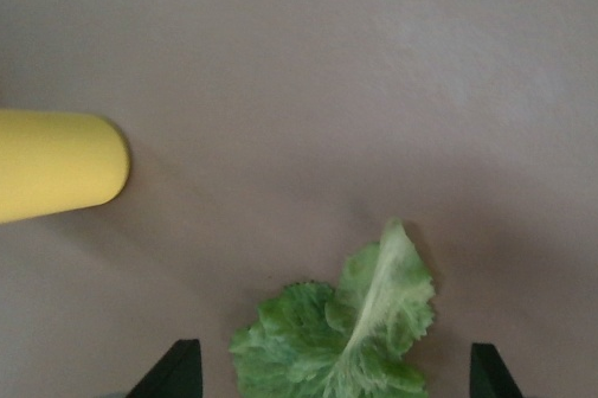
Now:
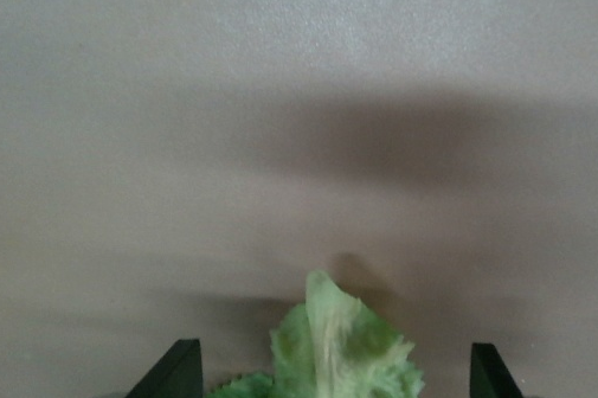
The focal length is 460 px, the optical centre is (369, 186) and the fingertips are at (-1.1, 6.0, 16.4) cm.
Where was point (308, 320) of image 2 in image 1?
[378, 249]
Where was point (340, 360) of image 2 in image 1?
[388, 279]
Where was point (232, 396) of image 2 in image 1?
[303, 293]
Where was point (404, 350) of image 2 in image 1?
[428, 290]
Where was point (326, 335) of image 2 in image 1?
[386, 260]
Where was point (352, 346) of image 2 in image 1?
[399, 272]
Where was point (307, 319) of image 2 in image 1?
[377, 249]
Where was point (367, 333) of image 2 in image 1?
[411, 269]
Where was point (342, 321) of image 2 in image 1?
[399, 254]
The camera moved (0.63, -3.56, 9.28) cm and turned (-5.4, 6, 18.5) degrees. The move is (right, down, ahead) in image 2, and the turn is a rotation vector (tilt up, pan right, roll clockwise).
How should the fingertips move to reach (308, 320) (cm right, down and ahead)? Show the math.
Match in image 1: (378, 249)
Lens distortion: small
Corrected for the turn = (378, 249) rotated by (5.4, -6, -18.5) degrees = (343, 208)
Shift in y = 208 - 320 = -112 px
Pixels from centre = 208 - 186 = 22 px
Depth = (focal length * move down - pixels from centre * move ahead) / shift = (460 * (-3.56) - 22 * 9.28) / (-112) = (-1637.6 - 204.16) / (-112) = -1841.76 / (-112) = 16.4 cm
Right of the camera = (x - centre x) * depth / focal length = (308 - 369) * 16.4 / 460 = -2.2 cm
Down from the camera = (y - centre y) * depth / focal length = (320 - 186) * 16.4 / 460 = 4.8 cm
Offset = (right, down, depth) - fingertips = (-2.2, 4.8, 16.4) - (-1.1, 6.0, 16.4) = (-1.1, -1.2, 0.0) cm
Between the fingers? maybe
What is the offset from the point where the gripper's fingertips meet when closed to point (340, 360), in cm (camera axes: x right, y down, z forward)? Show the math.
Match in image 1: (388, 279)
Lens distortion: small
Corrected for the turn = (388, 279) rotated by (5.4, -6, -18.5) degrees = (362, 232)
Shift in y = 232 - 360 = -128 px
Pixels from centre = 232 - 186 = 46 px
Depth = (focal length * move down - pixels from centre * move ahead) / shift = (460 * (-3.56) - 46 * 9.28) / (-128) = (-1637.6 - 426.88) / (-128) = -2064.48 / (-128) = 16.1 cm
Right of the camera = (x - centre x) * depth / focal length = (340 - 369) * 16.1 / 460 = -1.0 cm
Down from the camera = (y - centre y) * depth / focal length = (360 - 186) * 16.1 / 460 = 6.1 cm
Offset = (right, down, depth) - fingertips = (-1.0, 6.1, 16.1) - (-1.1, 6.0, 16.4) = (0.1, 0.1, -0.3) cm
Between the fingers? yes
